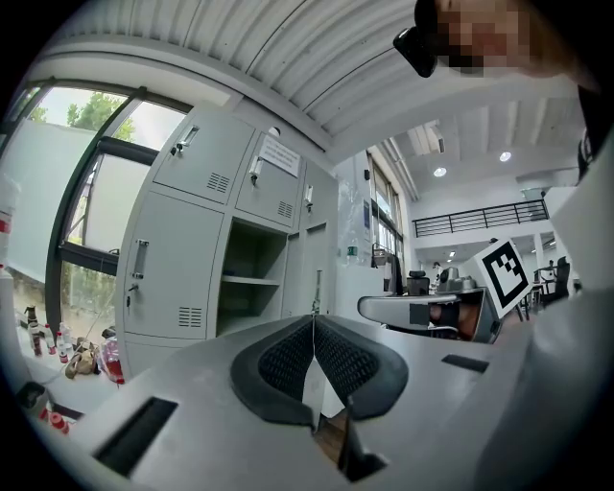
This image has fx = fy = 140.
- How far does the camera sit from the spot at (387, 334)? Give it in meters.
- 0.07 meters.
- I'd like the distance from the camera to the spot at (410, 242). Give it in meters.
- 5.05 meters.
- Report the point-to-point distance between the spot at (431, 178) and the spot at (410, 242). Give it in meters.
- 3.01 meters.
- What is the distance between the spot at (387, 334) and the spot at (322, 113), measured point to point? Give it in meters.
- 1.98 meters.
